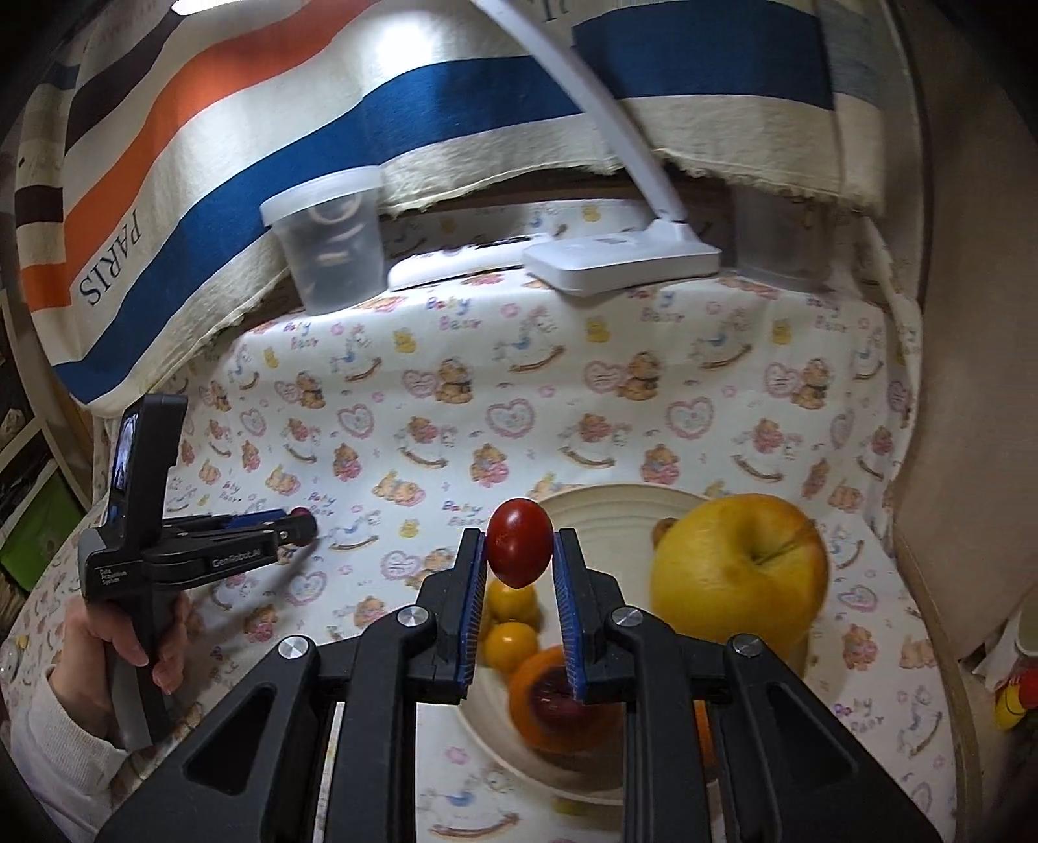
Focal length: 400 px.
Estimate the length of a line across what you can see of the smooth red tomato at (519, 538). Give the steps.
Real size ≈ 3.0 cm
Edge pixels: (519, 498), (519, 589)
Size in the image = 589 − 498 = 91 px
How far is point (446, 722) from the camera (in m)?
0.161
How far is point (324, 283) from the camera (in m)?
0.267
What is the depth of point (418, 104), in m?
0.200
